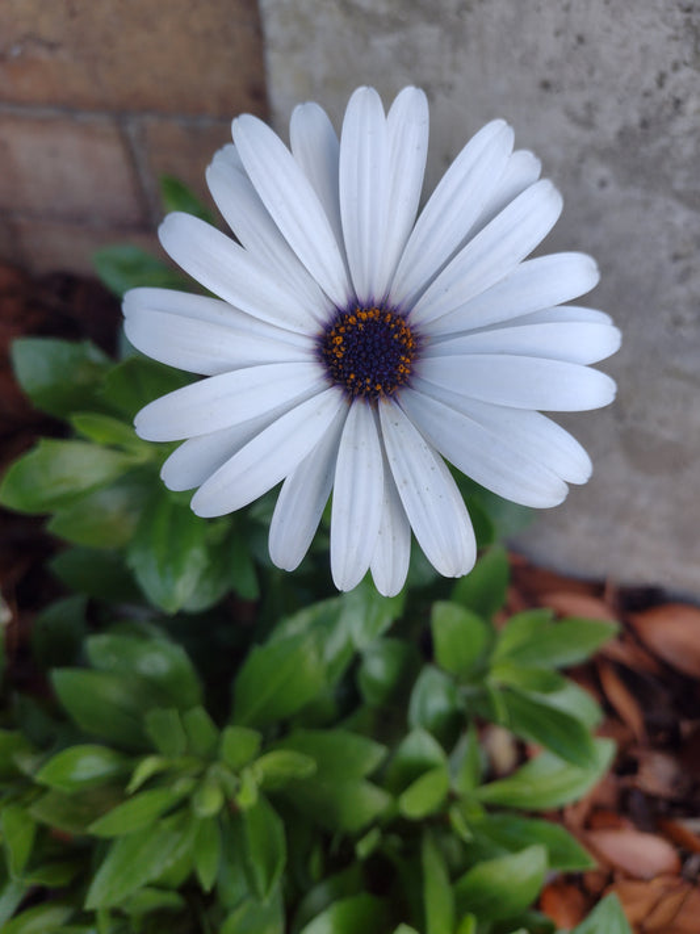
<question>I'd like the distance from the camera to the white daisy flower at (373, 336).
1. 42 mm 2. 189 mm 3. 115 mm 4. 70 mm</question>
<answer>2. 189 mm</answer>
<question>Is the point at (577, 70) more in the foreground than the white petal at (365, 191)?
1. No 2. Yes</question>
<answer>1. No</answer>
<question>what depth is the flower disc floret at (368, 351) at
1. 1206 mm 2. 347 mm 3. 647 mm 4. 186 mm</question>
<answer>4. 186 mm</answer>
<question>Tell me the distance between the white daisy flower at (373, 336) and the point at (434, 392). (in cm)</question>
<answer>1.3 cm</answer>
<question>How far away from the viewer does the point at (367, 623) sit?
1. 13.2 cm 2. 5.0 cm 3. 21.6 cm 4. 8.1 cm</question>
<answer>3. 21.6 cm</answer>
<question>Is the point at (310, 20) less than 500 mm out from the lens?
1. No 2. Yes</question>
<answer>2. Yes</answer>
